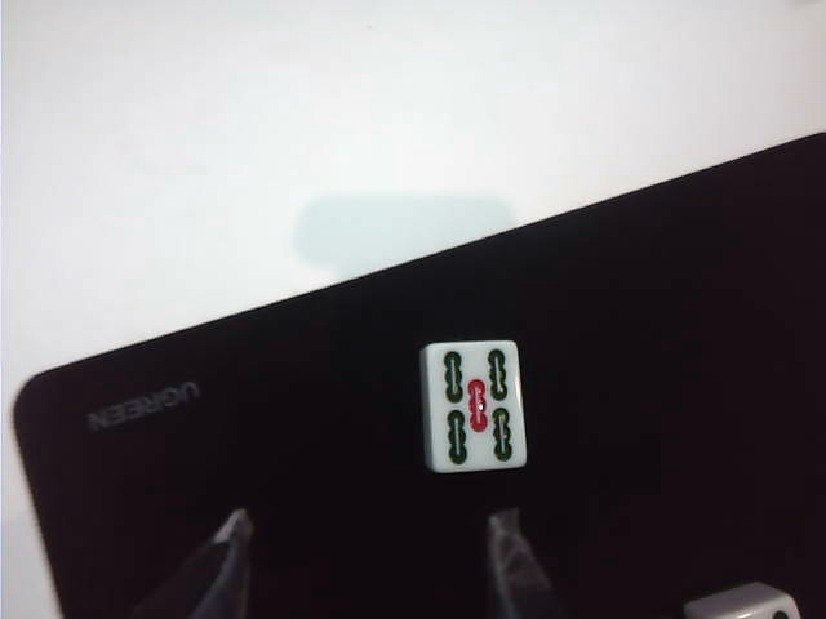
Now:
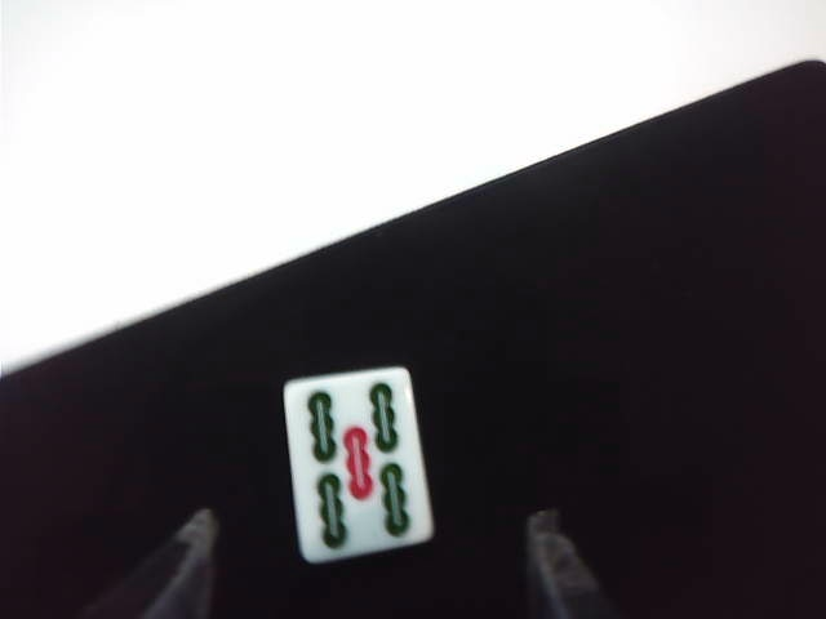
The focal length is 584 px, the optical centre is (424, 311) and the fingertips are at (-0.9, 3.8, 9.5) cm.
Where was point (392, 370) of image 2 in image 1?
[506, 342]
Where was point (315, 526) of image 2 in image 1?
[444, 446]
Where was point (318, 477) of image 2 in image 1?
[448, 412]
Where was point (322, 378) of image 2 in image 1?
[454, 342]
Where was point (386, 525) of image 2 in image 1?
[495, 451]
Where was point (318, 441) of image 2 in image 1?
[449, 386]
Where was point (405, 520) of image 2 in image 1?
[508, 449]
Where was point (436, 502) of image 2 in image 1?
[529, 439]
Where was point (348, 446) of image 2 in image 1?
[471, 392]
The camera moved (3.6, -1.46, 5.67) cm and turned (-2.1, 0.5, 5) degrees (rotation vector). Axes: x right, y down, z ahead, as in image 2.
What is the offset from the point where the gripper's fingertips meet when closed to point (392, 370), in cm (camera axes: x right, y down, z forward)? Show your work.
In image 1: (506, 342)
Lens distortion: small
Without the rotation = (506, 342) rotated by (2.1, -0.5, -5) degrees = (502, 314)
Parallax in x = 502 - 392 = 110 px
Pixels from centre = 502 - 424 = 78 px
Depth = (focal length * move right - pixels from centre * move ahead) / parallax = (584 * 3.6 - 78 * 5.67) / 110 = (2102.4 - 442.26) / 110 = 1660.14 / 110 = 15.1 cm
Right of the camera = (x - centre x) * depth / focal length = (392 - 424) * 15.1 / 584 = -0.8 cm
Down from the camera = (y - centre y) * depth / focal length = (370 - 311) * 15.1 / 584 = 1.5 cm
Offset = (right, down, depth) - fingertips = (-0.8, 1.5, 15.1) - (-0.9, 3.8, 9.5) = (0.1, -2.3, 5.6) cm
Between the fingers? no
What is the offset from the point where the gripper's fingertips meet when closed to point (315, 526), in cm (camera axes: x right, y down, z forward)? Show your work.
In image 1: (444, 446)
Lens distortion: small
Without the rotation = (444, 446) rotated by (2.1, -0.5, -5) degrees = (449, 422)
Parallax in x = 449 - 315 = 134 px
Pixels from centre = 449 - 424 = 25 px
Depth = (focal length * move right - pixels from centre * move ahead) / parallax = (584 * 3.6 - 25 * 5.67) / 134 = (2102.4 - 141.75) / 134 = 1960.65 / 134 = 14.6 cm
Right of the camera = (x - centre x) * depth / focal length = (315 - 424) * 14.6 / 584 = -2.7 cm
Down from the camera = (y - centre y) * depth / focal length = (526 - 311) * 14.6 / 584 = 5.4 cm
Offset = (right, down, depth) - fingertips = (-2.7, 5.4, 14.6) - (-0.9, 3.8, 9.5) = (-1.8, 1.6, 5.1) cm
Between the fingers? no
